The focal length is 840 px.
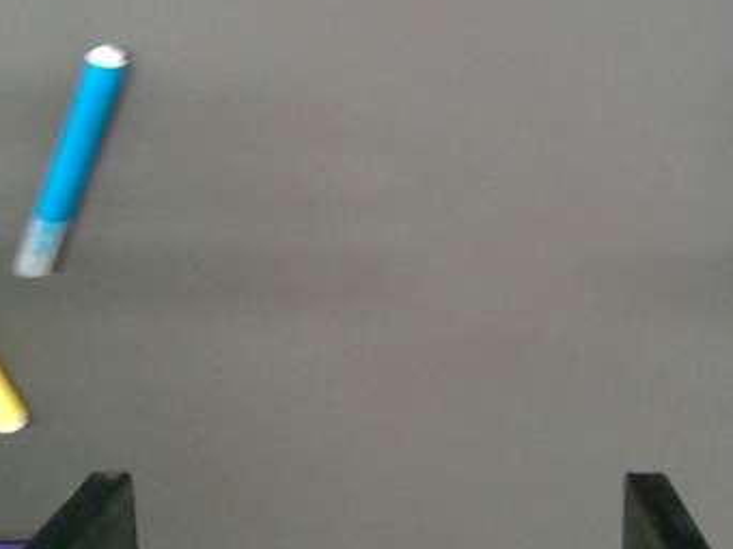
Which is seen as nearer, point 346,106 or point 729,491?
point 346,106

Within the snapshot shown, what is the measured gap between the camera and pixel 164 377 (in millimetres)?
482

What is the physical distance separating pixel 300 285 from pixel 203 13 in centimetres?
14.7

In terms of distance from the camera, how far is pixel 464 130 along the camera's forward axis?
1.322ft

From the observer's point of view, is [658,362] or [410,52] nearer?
[410,52]

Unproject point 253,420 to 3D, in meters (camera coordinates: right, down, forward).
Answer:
(-0.064, 0.083, 0.489)

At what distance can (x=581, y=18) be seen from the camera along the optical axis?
37.4cm

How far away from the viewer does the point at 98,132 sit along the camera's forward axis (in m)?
0.416

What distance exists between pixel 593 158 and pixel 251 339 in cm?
20.7

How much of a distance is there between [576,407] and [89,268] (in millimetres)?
277

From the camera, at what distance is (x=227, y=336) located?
1.530ft

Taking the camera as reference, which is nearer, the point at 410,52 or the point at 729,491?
the point at 410,52

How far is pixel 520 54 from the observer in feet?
1.260

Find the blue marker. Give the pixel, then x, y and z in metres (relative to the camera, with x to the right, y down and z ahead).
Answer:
[74,160], at (-0.144, -0.057, 0.419)

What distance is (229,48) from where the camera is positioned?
15.61 inches

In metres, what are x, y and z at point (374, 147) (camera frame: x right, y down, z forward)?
(0.004, -0.063, 0.411)

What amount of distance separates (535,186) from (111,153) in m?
0.215

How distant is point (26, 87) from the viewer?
1.360ft
